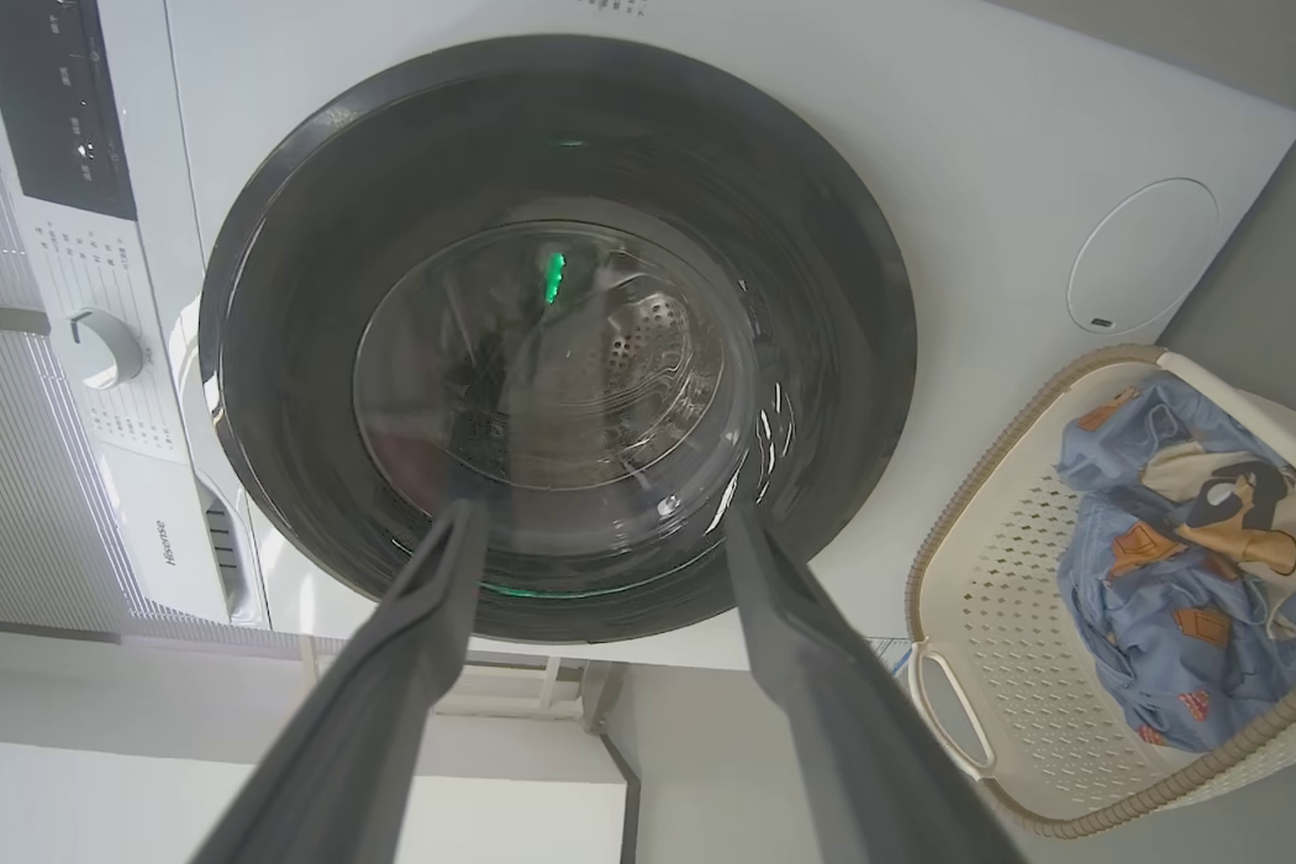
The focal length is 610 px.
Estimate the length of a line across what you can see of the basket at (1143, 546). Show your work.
True size ~ 25.2 cm
Opposite edges: (1143, 347), (1143, 814)
Size in the image = 814 - 347 = 467 px
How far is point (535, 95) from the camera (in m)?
0.288
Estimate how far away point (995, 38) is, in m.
0.320
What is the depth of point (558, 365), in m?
0.463
